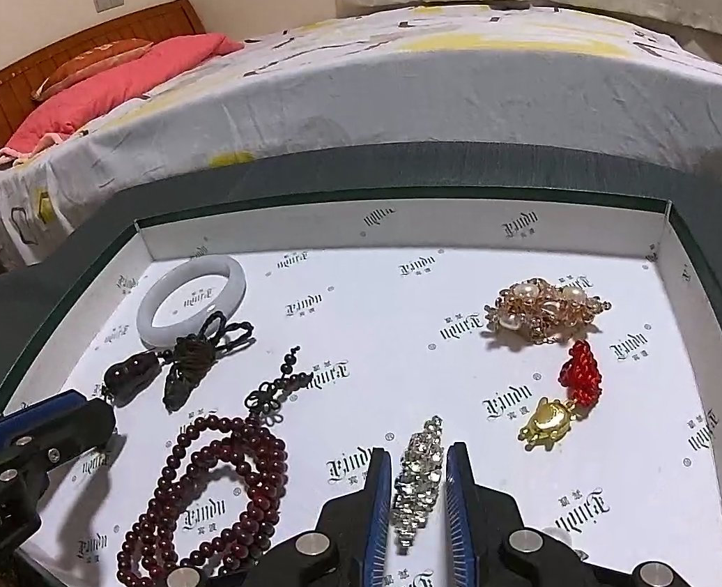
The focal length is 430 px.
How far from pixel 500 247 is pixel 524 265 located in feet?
0.06

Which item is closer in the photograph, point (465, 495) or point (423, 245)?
point (465, 495)

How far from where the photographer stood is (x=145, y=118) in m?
0.55

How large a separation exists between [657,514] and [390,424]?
0.10 metres

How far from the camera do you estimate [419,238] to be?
0.22 metres

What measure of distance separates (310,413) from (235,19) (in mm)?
2253

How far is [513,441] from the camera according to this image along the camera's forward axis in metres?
0.13

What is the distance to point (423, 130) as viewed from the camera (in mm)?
401

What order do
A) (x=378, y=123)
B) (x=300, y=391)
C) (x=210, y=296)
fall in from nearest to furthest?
(x=300, y=391)
(x=210, y=296)
(x=378, y=123)

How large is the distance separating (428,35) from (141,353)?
575mm

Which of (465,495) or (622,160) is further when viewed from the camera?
(622,160)

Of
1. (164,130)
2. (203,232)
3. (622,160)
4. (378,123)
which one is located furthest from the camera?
(164,130)

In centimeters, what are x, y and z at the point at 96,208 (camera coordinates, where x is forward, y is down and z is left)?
(63.4, -16.2, 46.3)

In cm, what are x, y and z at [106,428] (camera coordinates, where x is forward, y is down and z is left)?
(15.3, 5.2, 11.1)

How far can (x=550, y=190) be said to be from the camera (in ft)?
0.61

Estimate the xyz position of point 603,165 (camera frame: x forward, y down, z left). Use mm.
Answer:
(308, -115, -198)

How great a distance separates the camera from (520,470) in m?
0.12

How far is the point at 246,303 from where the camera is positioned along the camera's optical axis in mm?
221

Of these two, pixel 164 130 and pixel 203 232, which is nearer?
pixel 203 232

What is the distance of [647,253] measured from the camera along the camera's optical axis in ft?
0.60

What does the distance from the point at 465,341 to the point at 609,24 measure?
1270mm

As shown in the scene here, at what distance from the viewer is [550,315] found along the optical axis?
158 mm

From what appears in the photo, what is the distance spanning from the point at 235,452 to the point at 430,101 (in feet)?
1.19
